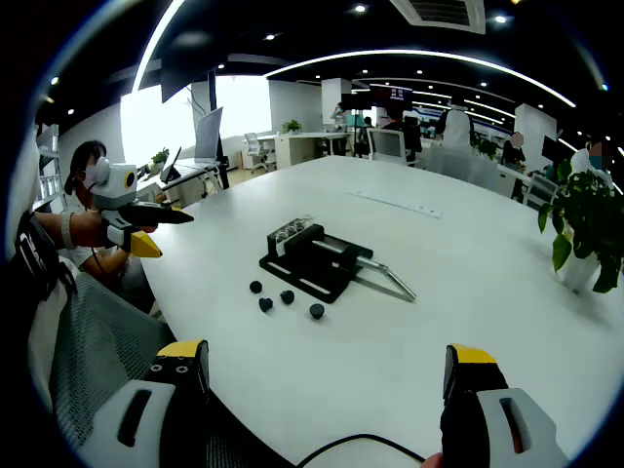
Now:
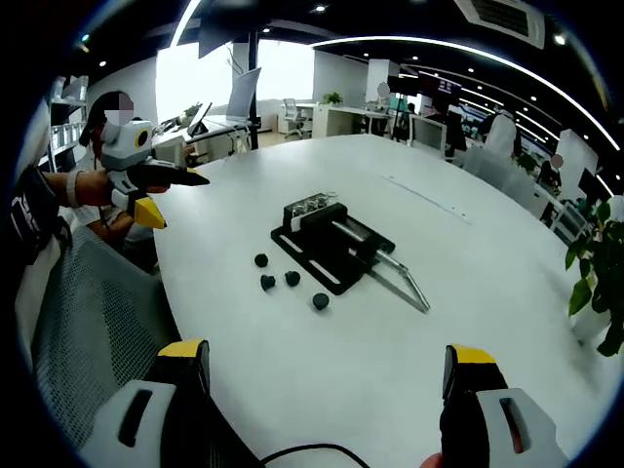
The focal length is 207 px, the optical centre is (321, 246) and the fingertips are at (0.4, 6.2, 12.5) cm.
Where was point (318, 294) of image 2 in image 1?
[314, 305]
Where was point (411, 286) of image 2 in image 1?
[395, 281]
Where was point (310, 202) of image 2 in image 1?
[290, 227]
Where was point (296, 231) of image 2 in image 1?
[282, 255]
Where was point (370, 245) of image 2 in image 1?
[350, 254]
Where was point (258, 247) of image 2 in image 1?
[251, 276]
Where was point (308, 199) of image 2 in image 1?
[287, 225]
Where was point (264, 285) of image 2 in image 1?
[263, 307]
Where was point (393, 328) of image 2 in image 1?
[386, 321]
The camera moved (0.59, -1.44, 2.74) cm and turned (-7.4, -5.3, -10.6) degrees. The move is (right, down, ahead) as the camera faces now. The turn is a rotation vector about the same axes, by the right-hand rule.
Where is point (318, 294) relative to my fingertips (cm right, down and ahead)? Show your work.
Same point in image 1: (314, 305)
Lens distortion: too large to triangulate
Depth by eye: about 23.1 cm
Right of the camera = (x - centre x) * depth / focal length = (318 - 321) * 23.1 / 207 = -0.3 cm
Down from the camera = (y - centre y) * depth / focal length = (294 - 246) * 23.1 / 207 = 5.4 cm
From the fingertips = (right, down, depth) - fingertips = (-0.3, 5.4, 23.1) - (0.4, 6.2, 12.5) = (-0.7, -0.8, 10.6) cm
Would closing now pinch that exact spot? no
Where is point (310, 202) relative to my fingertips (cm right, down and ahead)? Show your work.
Same point in image 1: (290, 227)
Lens distortion: small
Corrected for the turn = (290, 227) rotated by (7.4, 5.3, 10.6) degrees = (315, 196)
Parallax in y = 196 - 202 = -6 px, too small to triangulate
Depth by eye: about 30.7 cm
Right of the camera: about -1.7 cm
Down from the camera: about -6.7 cm
From the fingertips = (right, down, depth) - fingertips = (-1.7, -6.7, 30.7) - (0.4, 6.2, 12.5) = (-2.1, -12.9, 18.2) cm
Would closing now pinch that exact spot? no
